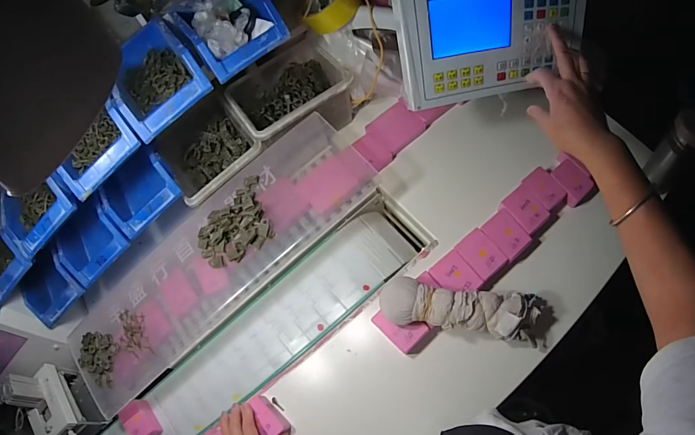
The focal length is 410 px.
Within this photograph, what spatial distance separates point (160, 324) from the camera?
66.2 centimetres

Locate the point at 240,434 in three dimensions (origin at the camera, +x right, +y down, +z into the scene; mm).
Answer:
(-163, 316, 517)

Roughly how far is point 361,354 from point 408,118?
66.4 cm

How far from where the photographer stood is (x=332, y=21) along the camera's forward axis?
1.996 ft

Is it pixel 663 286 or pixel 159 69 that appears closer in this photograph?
pixel 663 286

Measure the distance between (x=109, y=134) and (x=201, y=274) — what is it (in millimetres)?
288

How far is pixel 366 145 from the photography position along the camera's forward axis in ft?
2.387

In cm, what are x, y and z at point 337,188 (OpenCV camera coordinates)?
(-1.7, -4.9, 69.4)

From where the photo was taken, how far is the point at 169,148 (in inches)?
29.67

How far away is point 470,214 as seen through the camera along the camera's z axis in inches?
25.89

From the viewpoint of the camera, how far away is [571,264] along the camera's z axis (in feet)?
1.898

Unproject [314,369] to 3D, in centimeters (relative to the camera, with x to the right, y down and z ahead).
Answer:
(-9.6, 41.8, 105.7)

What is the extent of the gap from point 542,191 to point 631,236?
0.290 metres

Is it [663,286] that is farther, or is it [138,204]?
[138,204]

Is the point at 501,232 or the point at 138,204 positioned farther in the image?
the point at 138,204

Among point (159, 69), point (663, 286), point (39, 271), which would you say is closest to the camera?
point (663, 286)

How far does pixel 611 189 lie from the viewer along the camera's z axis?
0.348 meters

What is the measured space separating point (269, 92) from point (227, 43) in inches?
9.28

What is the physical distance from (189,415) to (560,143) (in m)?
0.692

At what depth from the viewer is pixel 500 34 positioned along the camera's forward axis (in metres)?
0.433

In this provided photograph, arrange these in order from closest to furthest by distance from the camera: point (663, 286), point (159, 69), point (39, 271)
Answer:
point (663, 286) < point (159, 69) < point (39, 271)

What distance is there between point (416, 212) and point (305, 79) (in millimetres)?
321

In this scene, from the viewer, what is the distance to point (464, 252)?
59.6cm
